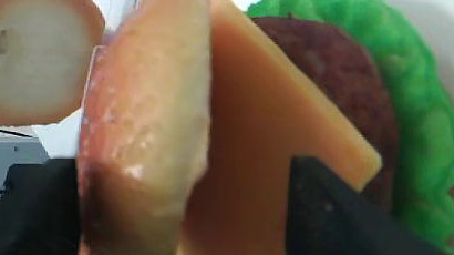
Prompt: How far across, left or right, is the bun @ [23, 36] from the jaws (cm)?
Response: left: 9.1 cm

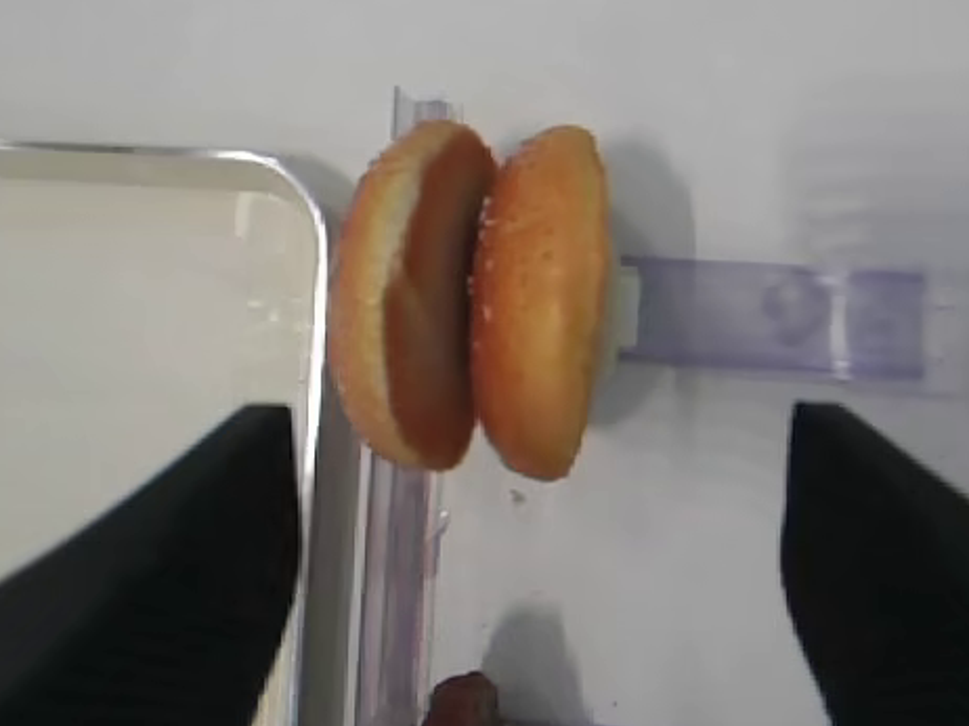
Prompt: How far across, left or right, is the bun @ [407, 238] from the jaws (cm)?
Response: left: 3.0 cm

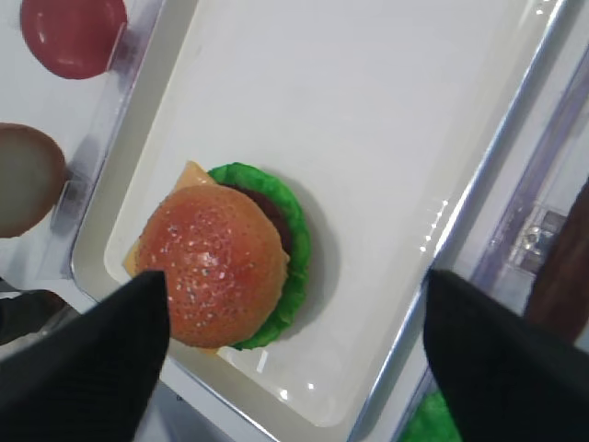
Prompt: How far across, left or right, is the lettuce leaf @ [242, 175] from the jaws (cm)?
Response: left: 3.4 cm

